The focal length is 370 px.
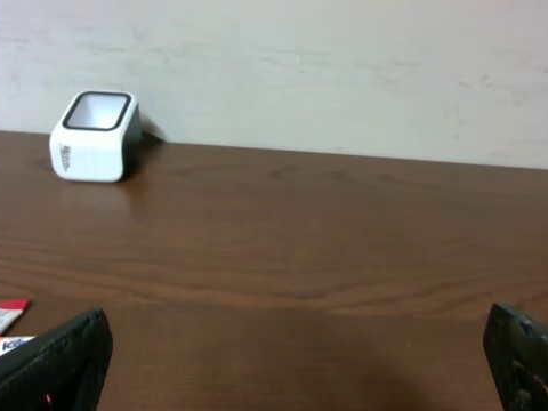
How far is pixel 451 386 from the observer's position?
0.26 meters

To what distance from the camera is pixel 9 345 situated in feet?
0.80

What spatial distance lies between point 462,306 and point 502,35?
1.310ft

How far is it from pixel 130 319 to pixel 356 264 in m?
0.21

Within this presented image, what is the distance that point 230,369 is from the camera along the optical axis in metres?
0.27

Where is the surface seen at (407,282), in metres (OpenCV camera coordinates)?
(0.128, 0.074, 0.350)

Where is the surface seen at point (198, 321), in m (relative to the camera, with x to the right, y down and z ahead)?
(-0.061, 0.094, 0.302)

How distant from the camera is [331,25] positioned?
50.5 centimetres

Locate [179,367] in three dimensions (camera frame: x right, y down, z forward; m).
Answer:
(-0.067, 0.115, 0.267)

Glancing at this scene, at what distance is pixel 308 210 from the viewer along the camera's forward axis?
1.486 ft

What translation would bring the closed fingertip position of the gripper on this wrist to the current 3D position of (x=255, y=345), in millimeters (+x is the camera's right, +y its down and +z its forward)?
(-18, 73, 190)

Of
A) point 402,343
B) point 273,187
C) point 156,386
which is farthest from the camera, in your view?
point 273,187

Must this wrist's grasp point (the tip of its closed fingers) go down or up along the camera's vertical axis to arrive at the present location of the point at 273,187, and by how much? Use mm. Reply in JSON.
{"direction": "up", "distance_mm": 58}

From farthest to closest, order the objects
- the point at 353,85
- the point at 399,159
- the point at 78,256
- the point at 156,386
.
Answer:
the point at 399,159 → the point at 353,85 → the point at 78,256 → the point at 156,386

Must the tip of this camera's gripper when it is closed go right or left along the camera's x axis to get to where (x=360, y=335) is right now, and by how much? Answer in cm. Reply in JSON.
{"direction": "right", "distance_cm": 6.5}

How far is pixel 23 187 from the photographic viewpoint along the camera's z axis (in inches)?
18.27

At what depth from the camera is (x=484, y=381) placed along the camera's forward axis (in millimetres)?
263

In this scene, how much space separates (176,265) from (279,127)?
307 millimetres

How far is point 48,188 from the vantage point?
464mm

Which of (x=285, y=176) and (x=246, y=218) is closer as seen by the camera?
(x=246, y=218)

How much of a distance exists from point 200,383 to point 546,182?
1.926 ft

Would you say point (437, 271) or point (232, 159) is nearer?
point (437, 271)

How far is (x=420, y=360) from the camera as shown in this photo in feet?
0.91

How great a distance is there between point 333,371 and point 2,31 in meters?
0.62

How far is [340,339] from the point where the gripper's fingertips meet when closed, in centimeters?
21.5

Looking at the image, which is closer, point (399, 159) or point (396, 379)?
point (396, 379)

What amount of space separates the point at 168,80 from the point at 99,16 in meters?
0.12
